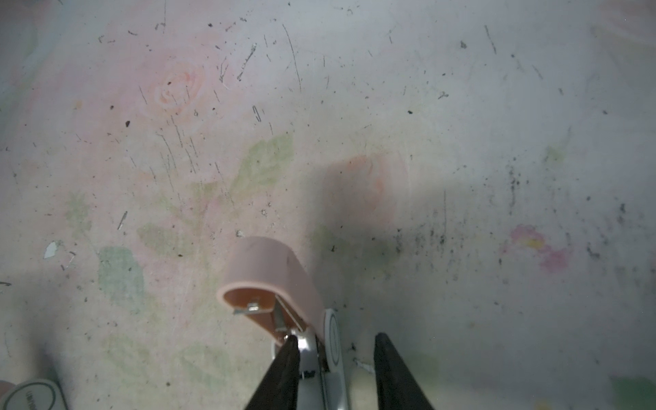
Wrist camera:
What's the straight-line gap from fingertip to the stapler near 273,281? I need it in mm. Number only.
46
